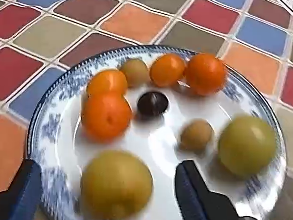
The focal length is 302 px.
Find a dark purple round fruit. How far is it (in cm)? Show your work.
Position in the image: (153, 104)
Edges: (137, 104), (168, 104)
Apparent span = 168 - 137 = 31 px
Real span ≈ 2.7 cm
Distance from the camera = focal length × real span / apparent span = 302 × 2.7 / 31 = 26.3 cm
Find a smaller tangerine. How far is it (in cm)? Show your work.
Position in the image: (107, 83)
Edges: (88, 83), (127, 81)
Apparent span = √((127 - 88)² + (83 - 81)²) = 39 px
Real span ≈ 3.4 cm
Distance from the camera = focal length × real span / apparent span = 302 × 3.4 / 39 = 26.3 cm
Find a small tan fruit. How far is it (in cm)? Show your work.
Position in the image: (196, 135)
Edges: (192, 152), (200, 119)
Apparent span = √((200 - 192)² + (152 - 119)²) = 34 px
Real span ≈ 2.8 cm
Distance from the camera = focal length × real span / apparent span = 302 × 2.8 / 34 = 24.9 cm
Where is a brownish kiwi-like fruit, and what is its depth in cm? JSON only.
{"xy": [135, 71], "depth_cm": 27.5}
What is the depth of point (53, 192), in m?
0.21
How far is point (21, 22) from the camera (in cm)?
37.8
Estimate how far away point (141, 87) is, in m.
0.29
